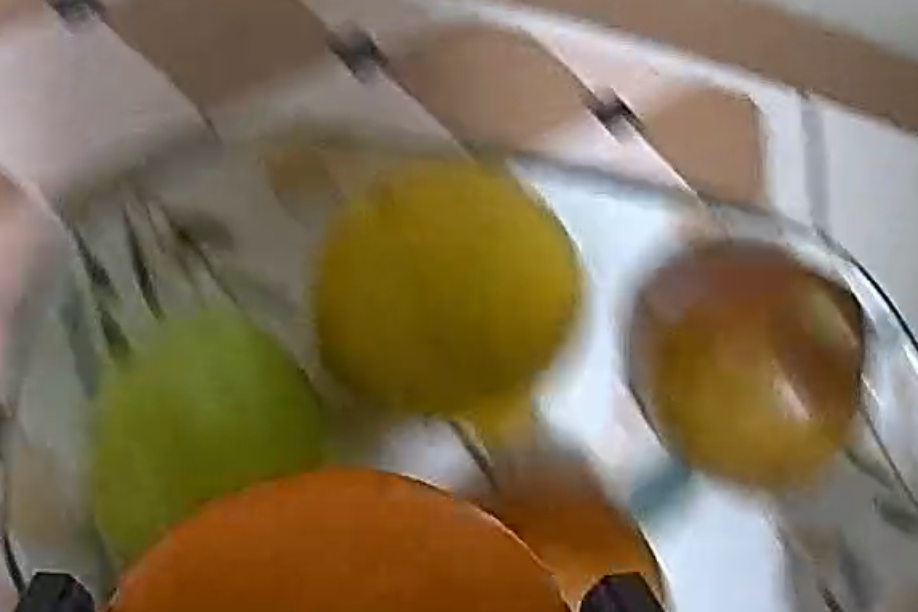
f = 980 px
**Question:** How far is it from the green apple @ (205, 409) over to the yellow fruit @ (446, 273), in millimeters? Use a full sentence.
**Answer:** From the green apple @ (205, 409) to the yellow fruit @ (446, 273) it is 56 mm.

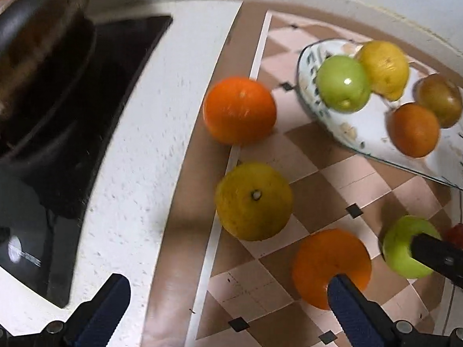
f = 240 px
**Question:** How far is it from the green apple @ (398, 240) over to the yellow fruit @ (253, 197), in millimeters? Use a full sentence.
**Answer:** From the green apple @ (398, 240) to the yellow fruit @ (253, 197) it is 127 mm.

